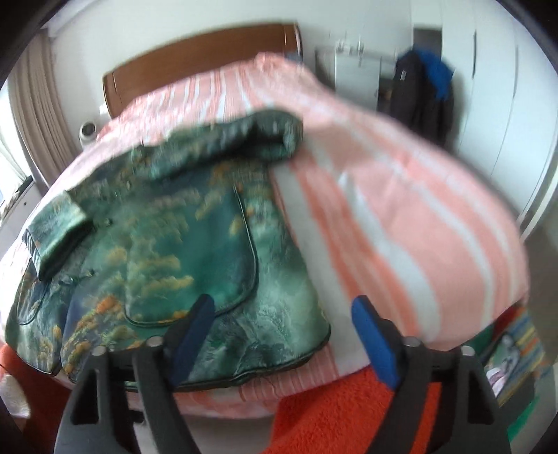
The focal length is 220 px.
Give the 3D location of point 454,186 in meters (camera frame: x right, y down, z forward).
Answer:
(0.283, -0.083, 0.251)

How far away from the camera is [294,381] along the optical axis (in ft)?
0.416

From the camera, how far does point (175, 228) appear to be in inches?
7.67

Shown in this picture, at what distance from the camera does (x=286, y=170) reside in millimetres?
303

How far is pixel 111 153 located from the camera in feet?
1.915

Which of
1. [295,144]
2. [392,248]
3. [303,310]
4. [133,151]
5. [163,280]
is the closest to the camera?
[303,310]

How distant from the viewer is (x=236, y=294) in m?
0.145

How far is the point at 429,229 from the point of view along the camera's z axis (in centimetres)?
20.7

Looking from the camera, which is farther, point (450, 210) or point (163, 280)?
point (450, 210)

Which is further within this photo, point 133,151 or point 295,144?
point 133,151

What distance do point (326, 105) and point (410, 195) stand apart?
436 millimetres

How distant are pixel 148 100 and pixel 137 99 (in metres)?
0.318

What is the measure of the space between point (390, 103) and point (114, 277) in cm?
192.6

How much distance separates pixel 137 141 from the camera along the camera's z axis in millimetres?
605

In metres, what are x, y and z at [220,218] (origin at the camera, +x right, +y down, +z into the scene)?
(-0.055, -0.018, 0.196)

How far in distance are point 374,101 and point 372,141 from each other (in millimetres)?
1622

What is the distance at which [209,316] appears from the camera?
95 millimetres

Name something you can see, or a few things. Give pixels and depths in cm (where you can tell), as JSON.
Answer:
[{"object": "folded-in sleeve", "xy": [56, 227]}, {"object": "rolled collar", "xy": [244, 136], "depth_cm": 28.8}]
